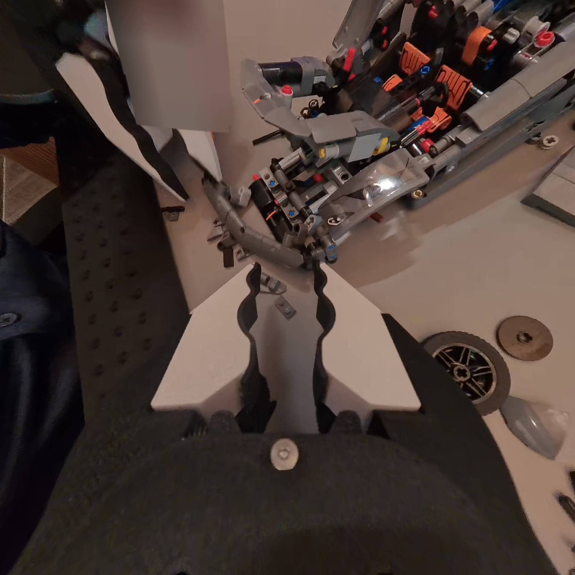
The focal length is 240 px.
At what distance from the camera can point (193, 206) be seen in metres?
0.225

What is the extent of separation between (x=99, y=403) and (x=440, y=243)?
0.264 metres

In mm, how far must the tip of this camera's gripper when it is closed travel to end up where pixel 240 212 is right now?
85

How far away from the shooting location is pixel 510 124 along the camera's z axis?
5.11 inches

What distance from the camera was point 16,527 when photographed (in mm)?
189

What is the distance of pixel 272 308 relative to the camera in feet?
0.589

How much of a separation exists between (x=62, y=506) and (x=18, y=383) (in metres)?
0.225

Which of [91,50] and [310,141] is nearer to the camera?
[310,141]

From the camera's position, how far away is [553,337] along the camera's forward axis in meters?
0.130

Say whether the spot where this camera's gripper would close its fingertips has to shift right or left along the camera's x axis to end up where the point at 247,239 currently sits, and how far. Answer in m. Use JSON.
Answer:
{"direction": "left", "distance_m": 0.029}

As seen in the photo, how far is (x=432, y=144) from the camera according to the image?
0.135 metres

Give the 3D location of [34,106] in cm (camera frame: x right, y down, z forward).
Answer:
(-28.0, -20.0, 26.6)

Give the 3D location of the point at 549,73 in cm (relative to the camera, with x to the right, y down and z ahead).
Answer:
(12.4, -10.1, 11.5)

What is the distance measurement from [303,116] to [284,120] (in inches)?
3.31

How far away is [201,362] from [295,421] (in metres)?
0.109

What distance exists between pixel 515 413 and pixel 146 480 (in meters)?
0.167

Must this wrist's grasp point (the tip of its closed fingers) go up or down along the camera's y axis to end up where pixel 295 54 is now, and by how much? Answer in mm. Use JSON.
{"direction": "up", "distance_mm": 210}

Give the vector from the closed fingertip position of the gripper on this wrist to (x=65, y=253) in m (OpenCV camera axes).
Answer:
(-0.412, -0.049, 0.294)

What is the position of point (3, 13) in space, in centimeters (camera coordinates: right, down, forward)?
(-16.5, -15.9, 14.0)

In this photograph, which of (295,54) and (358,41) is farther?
(295,54)

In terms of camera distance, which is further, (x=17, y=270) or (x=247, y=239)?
(x=17, y=270)

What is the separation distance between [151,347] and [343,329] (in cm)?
15.2

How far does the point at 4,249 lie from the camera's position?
225 millimetres

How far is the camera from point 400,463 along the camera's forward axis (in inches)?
1.90

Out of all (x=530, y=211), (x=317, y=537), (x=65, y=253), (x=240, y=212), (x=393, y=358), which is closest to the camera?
(x=317, y=537)

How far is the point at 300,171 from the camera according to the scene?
190 millimetres

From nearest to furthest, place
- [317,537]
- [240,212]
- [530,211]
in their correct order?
[317,537] → [530,211] → [240,212]
